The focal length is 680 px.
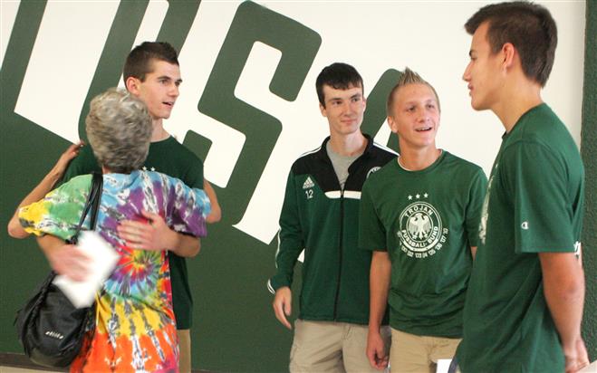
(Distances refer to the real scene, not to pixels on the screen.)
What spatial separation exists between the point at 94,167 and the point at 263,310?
144 centimetres

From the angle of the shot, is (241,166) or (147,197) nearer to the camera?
(147,197)

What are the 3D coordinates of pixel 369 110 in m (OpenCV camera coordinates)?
(0.33, -0.35, 3.13)

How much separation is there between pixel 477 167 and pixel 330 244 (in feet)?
1.89

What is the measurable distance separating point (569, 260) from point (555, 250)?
0.04 metres

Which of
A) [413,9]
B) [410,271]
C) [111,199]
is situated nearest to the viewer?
[111,199]

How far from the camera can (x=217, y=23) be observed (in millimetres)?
3322

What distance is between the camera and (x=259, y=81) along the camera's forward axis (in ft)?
10.7

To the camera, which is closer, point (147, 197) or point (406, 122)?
point (147, 197)

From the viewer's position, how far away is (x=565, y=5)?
9.45 feet

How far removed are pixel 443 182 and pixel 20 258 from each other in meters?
2.37

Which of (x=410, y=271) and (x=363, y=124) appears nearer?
(x=410, y=271)

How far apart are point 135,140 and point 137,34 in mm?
1876

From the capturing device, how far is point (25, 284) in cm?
353

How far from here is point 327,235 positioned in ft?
7.88

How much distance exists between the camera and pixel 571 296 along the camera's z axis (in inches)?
54.7

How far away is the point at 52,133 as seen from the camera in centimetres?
352

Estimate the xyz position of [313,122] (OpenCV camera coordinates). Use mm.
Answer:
(73, -302, 3199)

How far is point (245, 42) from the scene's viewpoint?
3.29m

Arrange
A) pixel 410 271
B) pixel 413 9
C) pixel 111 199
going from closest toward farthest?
1. pixel 111 199
2. pixel 410 271
3. pixel 413 9

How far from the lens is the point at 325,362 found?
2.41 meters

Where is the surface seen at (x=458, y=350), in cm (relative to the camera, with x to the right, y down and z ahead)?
(39, 40, 164)

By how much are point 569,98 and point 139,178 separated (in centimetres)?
197
